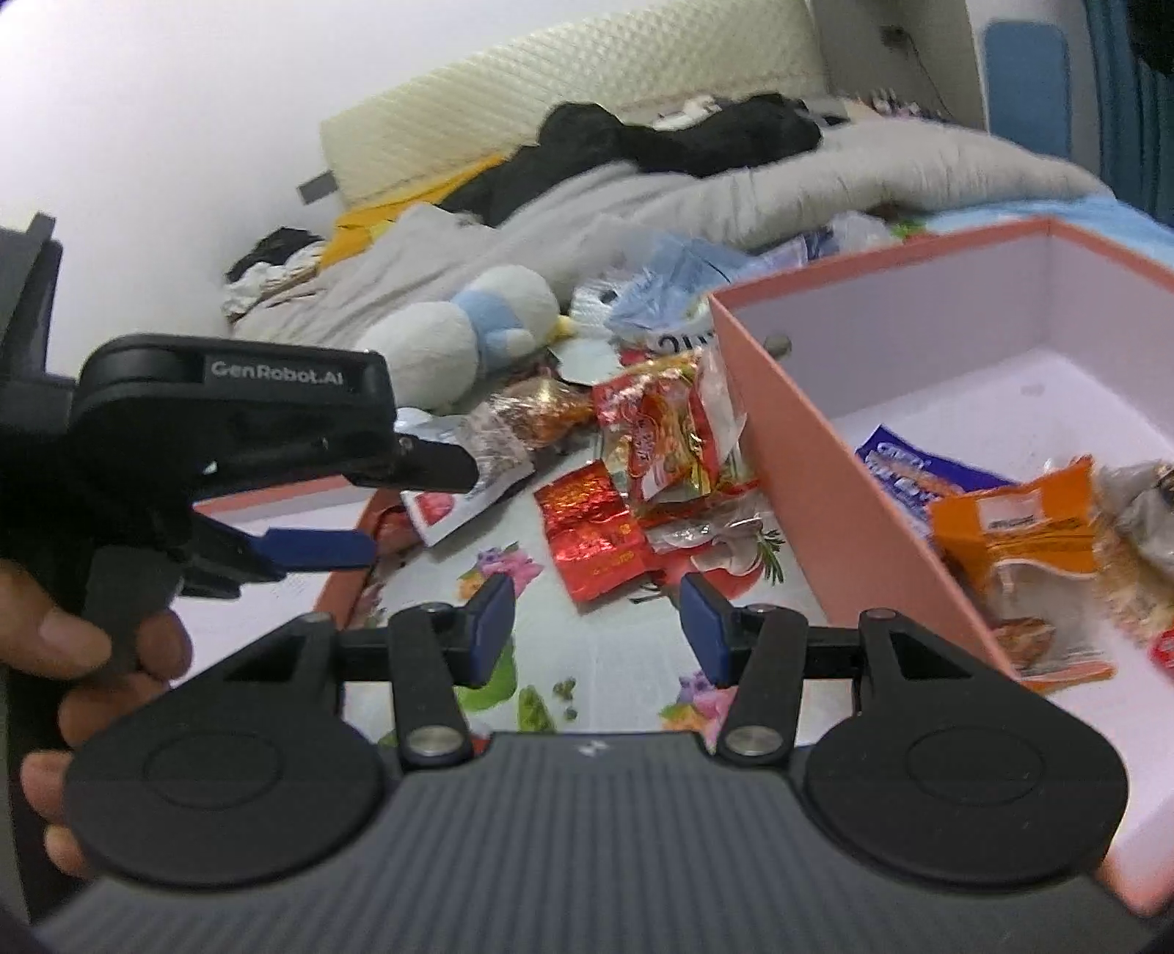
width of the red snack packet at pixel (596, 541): 55 millimeters
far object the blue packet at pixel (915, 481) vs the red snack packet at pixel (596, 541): the red snack packet
